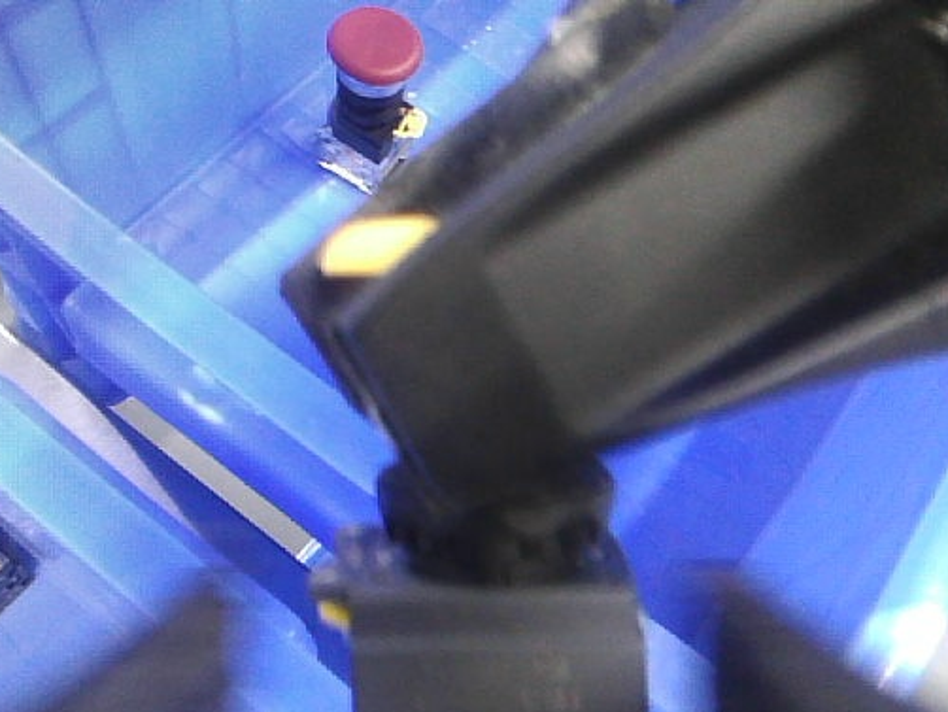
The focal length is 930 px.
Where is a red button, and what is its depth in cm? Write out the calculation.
Position in the image: (372, 42)
Edge pixels: (328, 34), (422, 57)
Apparent span = √((422 − 328)² + (57 − 34)²) = 97 px
Real span ≈ 3.5 cm
Depth = focal length × real span ÷ apparent span = 930 × 3.5 ÷ 97 = 33.6 cm
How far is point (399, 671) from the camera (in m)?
0.10
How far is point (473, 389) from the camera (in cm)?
10.3
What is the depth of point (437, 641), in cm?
10.2
